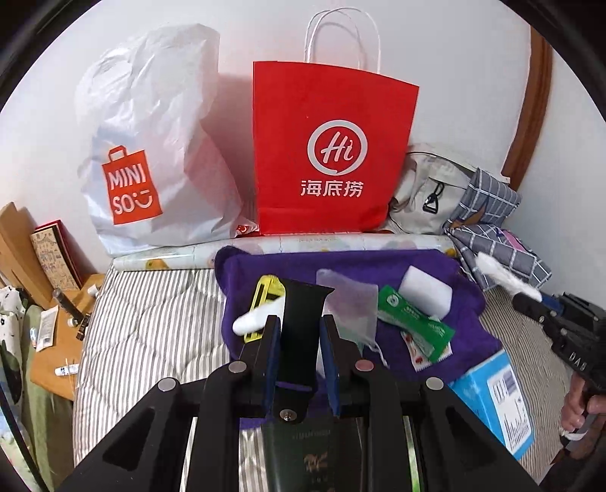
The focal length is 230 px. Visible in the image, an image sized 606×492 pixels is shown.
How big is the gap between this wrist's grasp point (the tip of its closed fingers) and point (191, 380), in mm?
182

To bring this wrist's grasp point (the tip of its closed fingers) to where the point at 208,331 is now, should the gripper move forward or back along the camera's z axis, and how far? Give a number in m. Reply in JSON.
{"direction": "forward", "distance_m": 0.135}

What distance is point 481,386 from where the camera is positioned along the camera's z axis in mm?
171

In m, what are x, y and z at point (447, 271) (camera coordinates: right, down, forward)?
(0.235, 0.014, 0.317)

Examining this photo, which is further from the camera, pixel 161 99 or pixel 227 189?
pixel 227 189

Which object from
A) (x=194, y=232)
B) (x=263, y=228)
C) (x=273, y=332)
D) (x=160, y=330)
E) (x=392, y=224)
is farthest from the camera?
(x=392, y=224)

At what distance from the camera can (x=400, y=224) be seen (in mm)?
432

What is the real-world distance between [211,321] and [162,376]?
0.098m

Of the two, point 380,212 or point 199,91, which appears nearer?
point 199,91

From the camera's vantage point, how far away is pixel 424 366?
242 mm

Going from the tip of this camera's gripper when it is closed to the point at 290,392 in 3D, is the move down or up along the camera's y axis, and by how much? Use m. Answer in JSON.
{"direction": "down", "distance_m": 0.033}

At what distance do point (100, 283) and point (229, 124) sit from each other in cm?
55.1

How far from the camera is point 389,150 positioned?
29.6cm

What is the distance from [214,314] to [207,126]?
0.294 m

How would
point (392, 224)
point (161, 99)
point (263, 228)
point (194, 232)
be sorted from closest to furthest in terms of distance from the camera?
point (161, 99) → point (194, 232) → point (263, 228) → point (392, 224)

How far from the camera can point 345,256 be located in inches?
12.80

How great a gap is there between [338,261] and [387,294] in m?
0.084

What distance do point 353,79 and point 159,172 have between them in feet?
0.856

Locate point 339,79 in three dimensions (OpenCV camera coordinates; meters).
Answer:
(0.049, -0.226, 0.218)

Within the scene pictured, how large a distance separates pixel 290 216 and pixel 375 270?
15.6cm

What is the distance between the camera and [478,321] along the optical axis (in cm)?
25.9

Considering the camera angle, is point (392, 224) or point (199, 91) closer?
point (199, 91)

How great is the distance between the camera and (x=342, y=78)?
0.711 ft

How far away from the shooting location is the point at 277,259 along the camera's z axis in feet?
1.018

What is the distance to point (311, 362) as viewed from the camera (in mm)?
116

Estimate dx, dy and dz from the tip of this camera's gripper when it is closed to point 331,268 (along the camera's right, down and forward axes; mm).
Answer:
(44, -27, 193)

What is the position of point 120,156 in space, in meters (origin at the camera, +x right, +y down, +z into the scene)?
(-0.214, -0.128, 0.195)
